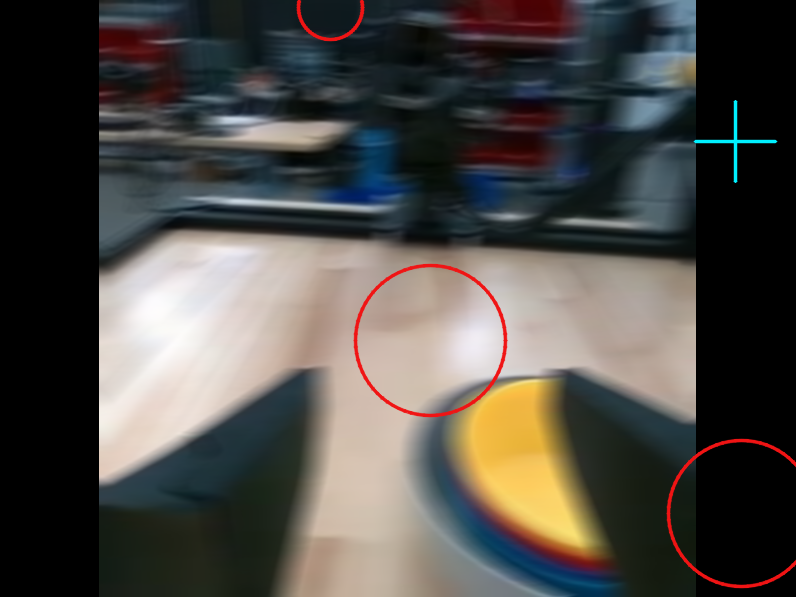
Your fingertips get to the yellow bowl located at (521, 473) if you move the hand 5.8 cm to the right, 12.6 cm down and 14.0 cm forward.
